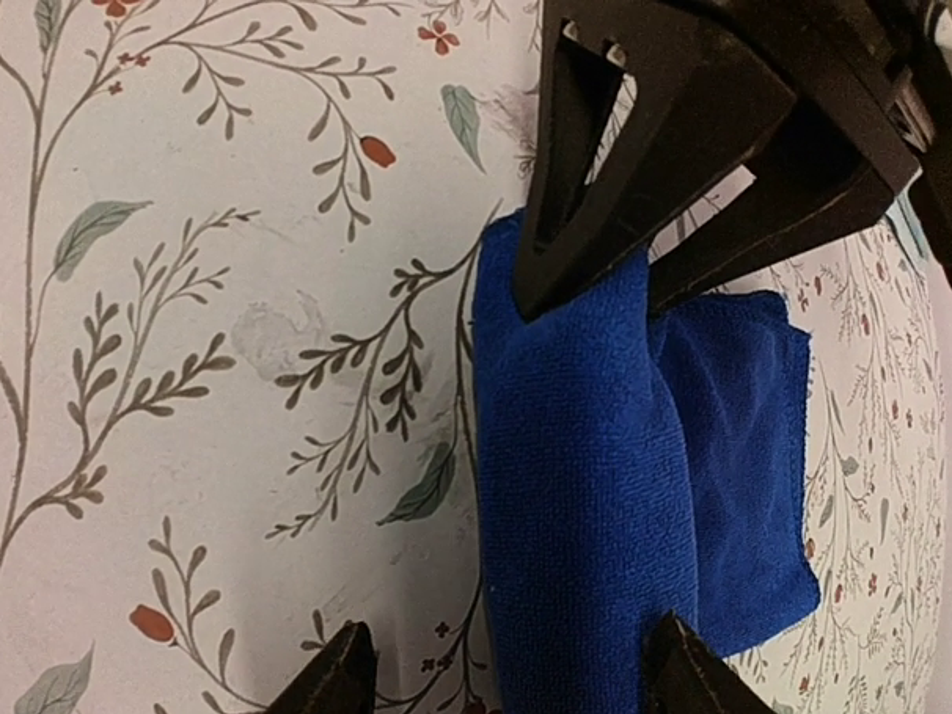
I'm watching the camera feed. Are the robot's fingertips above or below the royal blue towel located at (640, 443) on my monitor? below
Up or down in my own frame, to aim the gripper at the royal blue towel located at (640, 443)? up
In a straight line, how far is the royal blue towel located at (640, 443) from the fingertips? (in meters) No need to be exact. roughly 0.05 m
